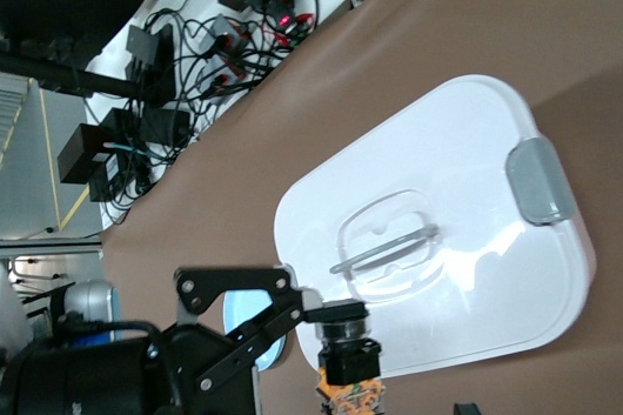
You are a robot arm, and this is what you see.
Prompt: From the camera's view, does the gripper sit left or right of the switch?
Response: left

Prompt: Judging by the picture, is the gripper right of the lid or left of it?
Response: left

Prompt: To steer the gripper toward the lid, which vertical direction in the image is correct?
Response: up

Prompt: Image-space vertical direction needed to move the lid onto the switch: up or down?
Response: down

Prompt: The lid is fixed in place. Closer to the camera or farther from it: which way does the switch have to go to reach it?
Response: farther

